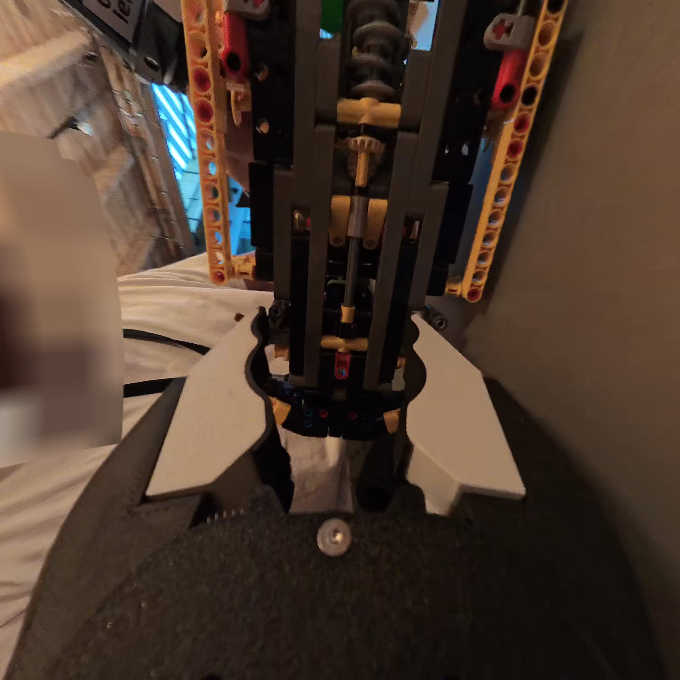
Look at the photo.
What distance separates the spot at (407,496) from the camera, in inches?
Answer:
2.3 in
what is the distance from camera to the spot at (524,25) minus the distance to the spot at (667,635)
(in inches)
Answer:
1.0 in
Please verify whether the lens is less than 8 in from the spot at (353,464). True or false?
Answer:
false
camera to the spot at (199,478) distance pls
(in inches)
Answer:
2.5 in
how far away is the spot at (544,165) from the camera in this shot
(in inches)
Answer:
4.3 in
